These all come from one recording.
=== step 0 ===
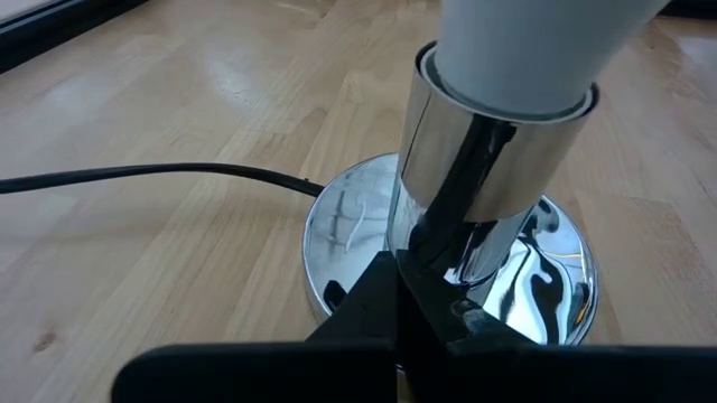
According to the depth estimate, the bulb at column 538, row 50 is 57 millimeters from the camera.
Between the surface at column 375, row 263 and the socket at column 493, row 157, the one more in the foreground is the socket at column 493, row 157.
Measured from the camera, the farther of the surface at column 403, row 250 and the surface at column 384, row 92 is the surface at column 384, row 92.
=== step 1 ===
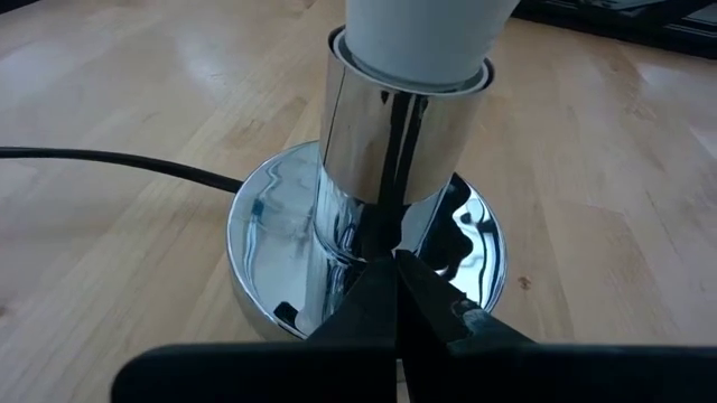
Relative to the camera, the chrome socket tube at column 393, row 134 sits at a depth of 82 millimeters.
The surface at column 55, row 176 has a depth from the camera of 147 millimeters.
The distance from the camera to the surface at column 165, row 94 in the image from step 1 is 197 millimeters.
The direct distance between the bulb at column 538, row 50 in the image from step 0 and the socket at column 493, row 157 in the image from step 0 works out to 20 millimeters.
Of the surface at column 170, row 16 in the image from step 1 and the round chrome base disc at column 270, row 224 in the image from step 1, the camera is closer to the round chrome base disc at column 270, row 224 in the image from step 1.
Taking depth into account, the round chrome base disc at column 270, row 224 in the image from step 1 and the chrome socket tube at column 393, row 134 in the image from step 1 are 70 millimeters apart.
